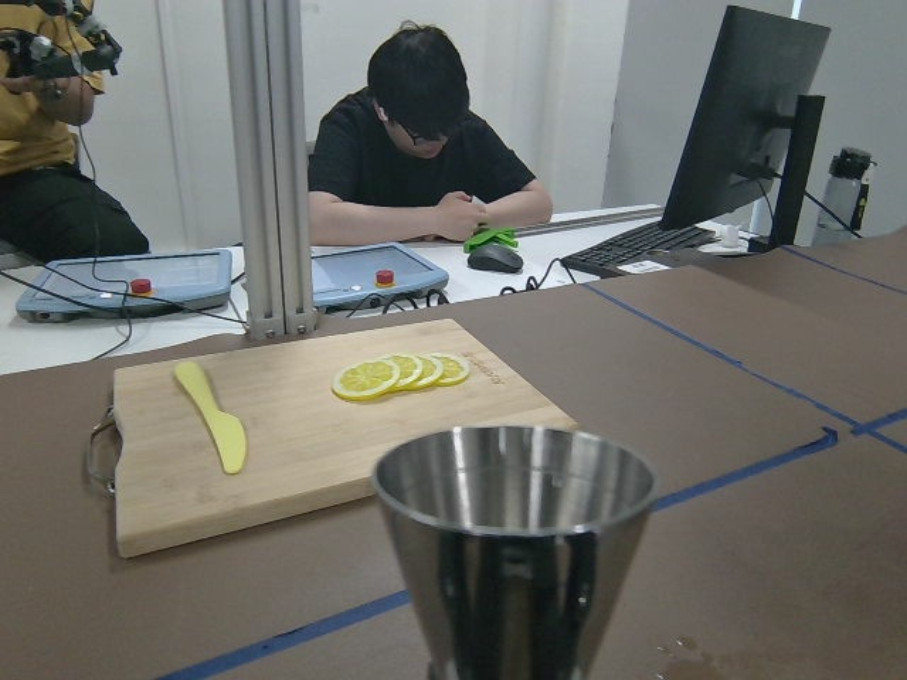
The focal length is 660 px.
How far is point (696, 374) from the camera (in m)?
0.644
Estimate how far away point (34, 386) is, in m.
0.579
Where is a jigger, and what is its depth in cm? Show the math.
Pixel: (527, 602)
Edges: (396, 553), (634, 553)
Span in pixels = 634 - 396 = 238 px
Real span ≈ 3.8 cm
Depth = focal length × real span / span in pixels = 660 × 3.8 / 238 = 10.5 cm
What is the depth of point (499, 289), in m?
1.147
